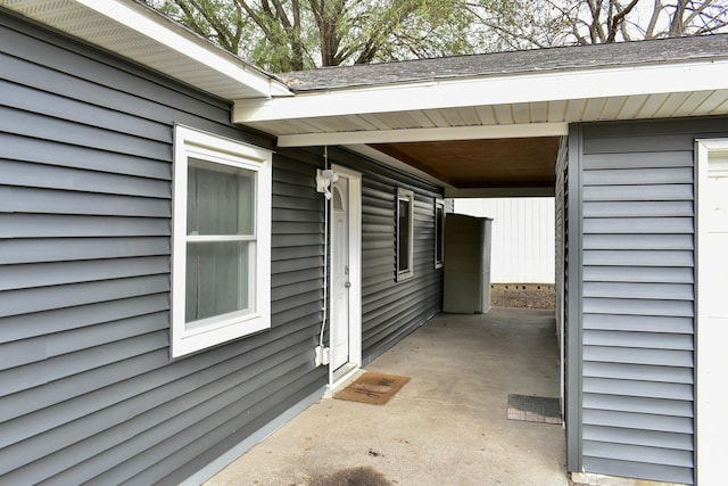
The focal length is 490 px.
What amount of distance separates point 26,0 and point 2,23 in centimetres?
14

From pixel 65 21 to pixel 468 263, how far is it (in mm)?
7894

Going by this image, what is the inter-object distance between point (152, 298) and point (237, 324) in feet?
2.37

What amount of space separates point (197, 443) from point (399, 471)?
1237 mm

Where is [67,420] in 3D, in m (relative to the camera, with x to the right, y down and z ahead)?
(-1.24, 0.74, 2.06)

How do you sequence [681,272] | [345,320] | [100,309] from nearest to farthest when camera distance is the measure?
[100,309]
[681,272]
[345,320]

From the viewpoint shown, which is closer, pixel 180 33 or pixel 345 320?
pixel 180 33

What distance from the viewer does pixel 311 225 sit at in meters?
4.21

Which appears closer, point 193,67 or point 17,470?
point 17,470

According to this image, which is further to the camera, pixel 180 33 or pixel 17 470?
pixel 180 33

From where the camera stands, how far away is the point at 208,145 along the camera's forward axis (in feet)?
9.48

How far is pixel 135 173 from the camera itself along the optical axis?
240cm

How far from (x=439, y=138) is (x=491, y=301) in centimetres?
905

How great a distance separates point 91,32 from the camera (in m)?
2.07

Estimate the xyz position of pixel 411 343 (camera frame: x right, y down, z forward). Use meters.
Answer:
(0.65, 1.37, 6.73)

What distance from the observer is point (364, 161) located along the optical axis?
5.45 meters

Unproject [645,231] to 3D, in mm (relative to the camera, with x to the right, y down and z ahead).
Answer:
(1660, -67, 2896)

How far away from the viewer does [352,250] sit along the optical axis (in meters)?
5.25

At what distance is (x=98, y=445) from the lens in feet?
7.22

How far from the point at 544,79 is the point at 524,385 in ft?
10.8

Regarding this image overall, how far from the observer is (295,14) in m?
11.4

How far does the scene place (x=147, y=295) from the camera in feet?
8.13

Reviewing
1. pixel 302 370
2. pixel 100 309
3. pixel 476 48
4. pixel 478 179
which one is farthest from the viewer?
pixel 476 48
